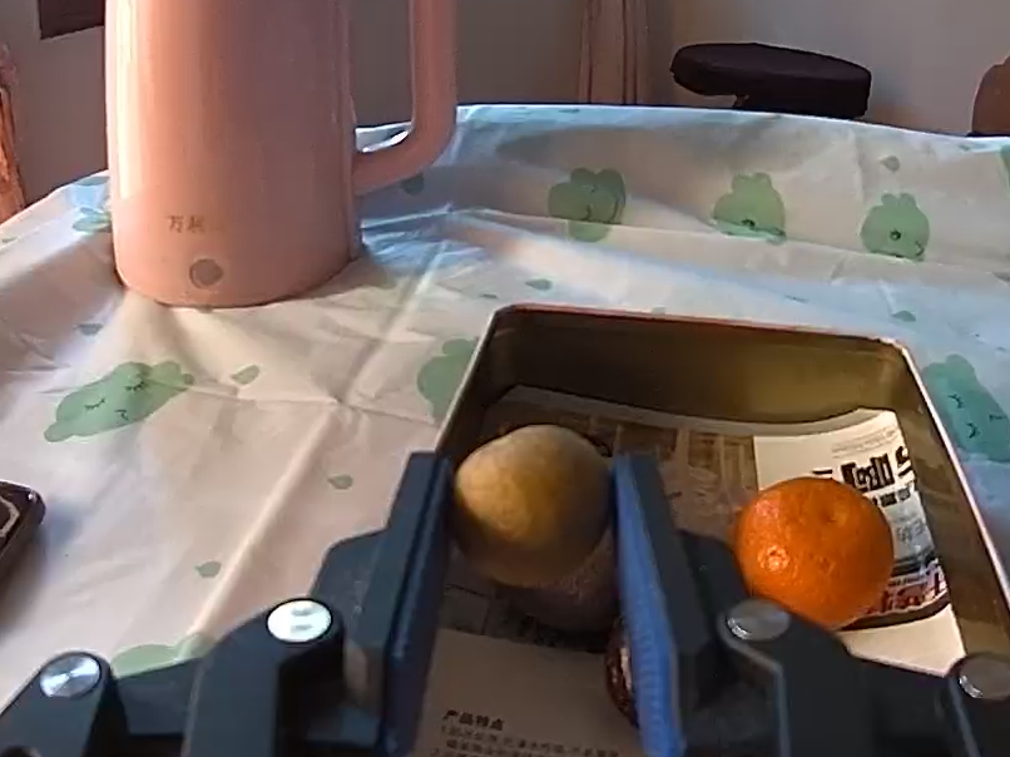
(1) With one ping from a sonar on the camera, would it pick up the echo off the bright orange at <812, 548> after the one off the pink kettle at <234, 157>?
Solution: no
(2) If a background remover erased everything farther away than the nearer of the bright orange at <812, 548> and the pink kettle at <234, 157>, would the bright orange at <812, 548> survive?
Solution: yes
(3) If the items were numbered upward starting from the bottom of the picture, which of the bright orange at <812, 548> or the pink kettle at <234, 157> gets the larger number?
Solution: the pink kettle
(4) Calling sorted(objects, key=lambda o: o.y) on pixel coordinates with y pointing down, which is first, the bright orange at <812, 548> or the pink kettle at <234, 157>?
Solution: the pink kettle
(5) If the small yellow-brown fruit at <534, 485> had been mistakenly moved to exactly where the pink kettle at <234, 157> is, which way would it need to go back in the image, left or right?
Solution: right
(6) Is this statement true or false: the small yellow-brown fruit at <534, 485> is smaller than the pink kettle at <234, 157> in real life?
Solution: true
